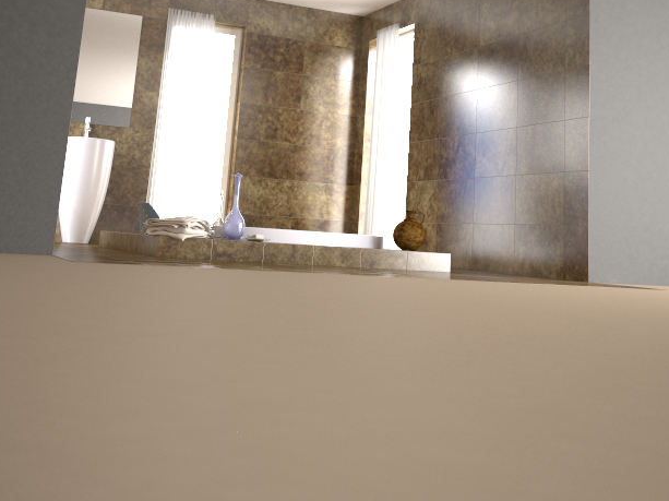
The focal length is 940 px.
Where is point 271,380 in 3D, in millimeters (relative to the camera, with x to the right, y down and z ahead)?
(-73, 144, 1166)

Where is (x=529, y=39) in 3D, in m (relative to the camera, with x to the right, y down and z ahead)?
(1.47, -1.55, 6.91)

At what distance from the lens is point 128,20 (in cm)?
879

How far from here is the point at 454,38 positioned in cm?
795

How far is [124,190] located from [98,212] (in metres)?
0.46

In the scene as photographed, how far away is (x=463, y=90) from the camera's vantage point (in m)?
7.80

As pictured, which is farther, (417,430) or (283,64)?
(283,64)

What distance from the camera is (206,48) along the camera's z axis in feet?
29.9

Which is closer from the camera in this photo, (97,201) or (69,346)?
(69,346)

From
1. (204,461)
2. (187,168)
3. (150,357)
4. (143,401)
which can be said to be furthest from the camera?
(187,168)

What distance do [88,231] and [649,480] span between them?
26.4 ft

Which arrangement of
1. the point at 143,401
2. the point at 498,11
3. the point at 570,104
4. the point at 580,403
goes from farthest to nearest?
the point at 498,11
the point at 570,104
the point at 580,403
the point at 143,401

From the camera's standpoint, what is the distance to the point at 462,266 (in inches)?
305

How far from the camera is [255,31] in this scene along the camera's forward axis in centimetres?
930

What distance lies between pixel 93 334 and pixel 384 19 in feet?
26.8

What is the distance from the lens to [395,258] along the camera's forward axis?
21.1ft

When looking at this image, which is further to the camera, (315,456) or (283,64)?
(283,64)

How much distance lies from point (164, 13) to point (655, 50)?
471 centimetres

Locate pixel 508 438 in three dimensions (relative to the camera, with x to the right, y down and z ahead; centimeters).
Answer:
(16, 16, 90)

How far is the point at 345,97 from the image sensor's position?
972 centimetres

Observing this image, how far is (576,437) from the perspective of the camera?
3.05 feet

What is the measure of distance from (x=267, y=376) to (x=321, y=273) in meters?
3.58

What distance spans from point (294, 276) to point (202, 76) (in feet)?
17.4
